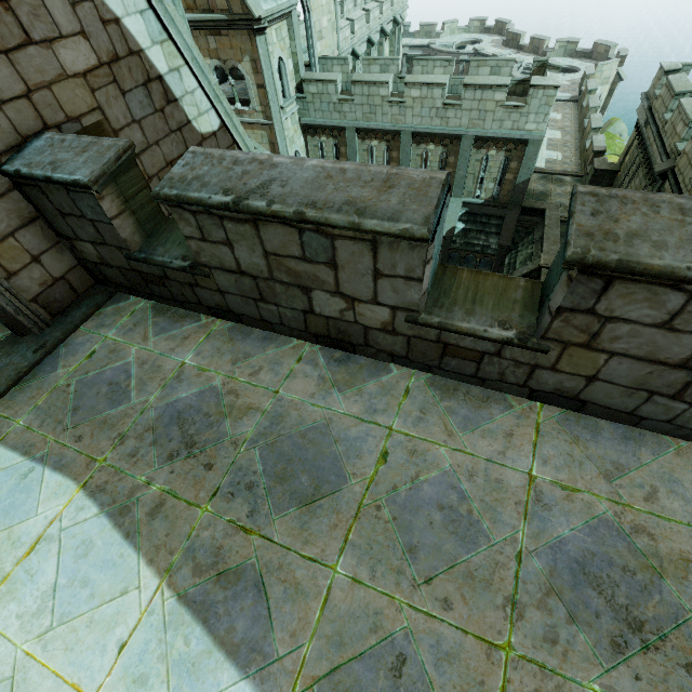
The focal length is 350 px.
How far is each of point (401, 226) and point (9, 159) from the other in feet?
13.8

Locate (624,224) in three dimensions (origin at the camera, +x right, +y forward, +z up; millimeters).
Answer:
(1708, 2123, 746)

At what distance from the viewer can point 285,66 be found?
1781cm

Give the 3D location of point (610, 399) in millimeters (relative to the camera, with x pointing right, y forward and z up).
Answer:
(2210, 2893, -447)

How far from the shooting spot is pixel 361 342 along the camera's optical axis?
11.6 feet

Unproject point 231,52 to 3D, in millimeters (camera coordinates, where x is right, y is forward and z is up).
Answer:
(-5466, 16578, 14066)

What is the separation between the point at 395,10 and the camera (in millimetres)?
29953

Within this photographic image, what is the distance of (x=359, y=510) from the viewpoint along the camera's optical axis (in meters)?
2.78

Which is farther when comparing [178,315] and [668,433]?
[178,315]

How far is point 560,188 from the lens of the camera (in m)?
21.3

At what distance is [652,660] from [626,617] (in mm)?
212

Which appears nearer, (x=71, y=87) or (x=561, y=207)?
(x=71, y=87)

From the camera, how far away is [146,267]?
3973 millimetres

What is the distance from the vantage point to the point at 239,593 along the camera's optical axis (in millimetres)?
2500

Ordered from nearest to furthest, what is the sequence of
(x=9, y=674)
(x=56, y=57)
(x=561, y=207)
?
1. (x=9, y=674)
2. (x=56, y=57)
3. (x=561, y=207)

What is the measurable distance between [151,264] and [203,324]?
33.8 inches

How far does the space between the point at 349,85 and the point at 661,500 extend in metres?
25.0

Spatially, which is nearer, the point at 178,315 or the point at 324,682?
the point at 324,682

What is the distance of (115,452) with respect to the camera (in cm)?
325

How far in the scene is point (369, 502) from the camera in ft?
9.25

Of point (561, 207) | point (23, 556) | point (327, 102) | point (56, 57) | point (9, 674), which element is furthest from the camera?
point (561, 207)

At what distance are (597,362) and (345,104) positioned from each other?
20.8 metres

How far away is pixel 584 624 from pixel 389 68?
970 inches
